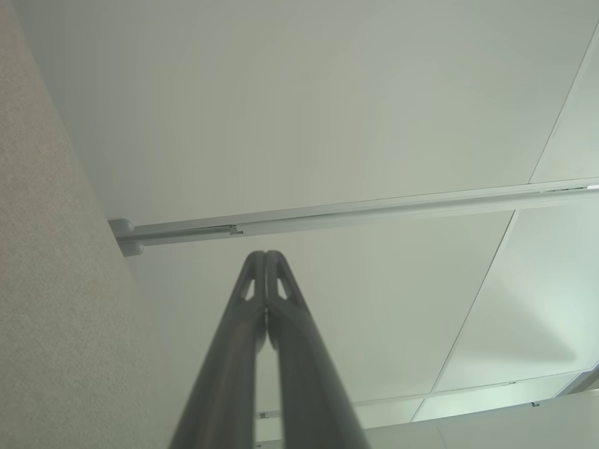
- Tell me the distance from the viewpoint to point (36,238).
- approximately 18.5 cm
- Could you tell me how far apart point (68,400) and point (6,149) really are?
- approximately 17.6 cm
- Is the gap between the camera and point (6,149) smaller than 7.5 cm?
- no
- Distance, point (304,52) to point (43,255)?
- approximately 38.8 cm
- Which is the closer of the two, point (10,308) or point (227,37)?
- point (10,308)
- Tell which is farther away: point (43,255) or point (304,52).
- point (304,52)
- Can you estimate how far point (227,37) is from point (10,308)?
- approximately 40.3 cm
